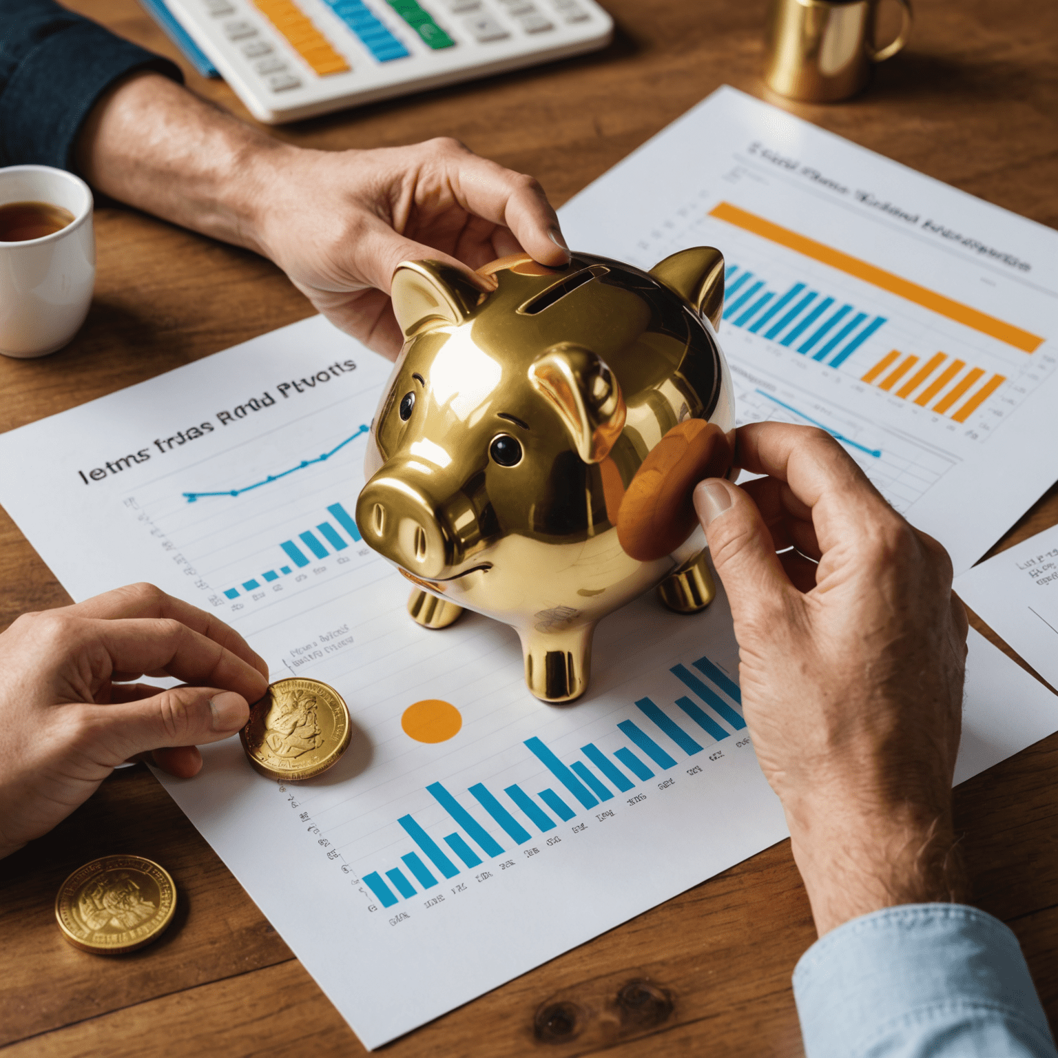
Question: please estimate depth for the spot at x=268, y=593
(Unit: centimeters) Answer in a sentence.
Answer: The spot at x=268, y=593 has a depth from the camera of 61.3 centimeters.

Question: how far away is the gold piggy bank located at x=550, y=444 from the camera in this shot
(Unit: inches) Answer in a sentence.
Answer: The distance between the lens and the gold piggy bank located at x=550, y=444 is 20.1 inches.

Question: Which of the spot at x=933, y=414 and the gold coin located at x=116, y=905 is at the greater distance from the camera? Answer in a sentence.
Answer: Between the gold coin located at x=116, y=905 and the spot at x=933, y=414, the one that lies farther from the camera is the spot at x=933, y=414.

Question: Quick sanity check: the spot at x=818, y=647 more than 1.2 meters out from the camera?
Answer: no

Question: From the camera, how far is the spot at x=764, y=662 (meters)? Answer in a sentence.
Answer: Seen from the camera, the spot at x=764, y=662 lies at a depth of 0.531 meters.

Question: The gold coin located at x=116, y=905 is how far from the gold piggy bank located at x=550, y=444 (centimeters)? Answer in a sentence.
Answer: The gold piggy bank located at x=550, y=444 and the gold coin located at x=116, y=905 sit about 19.7 centimeters from each other.

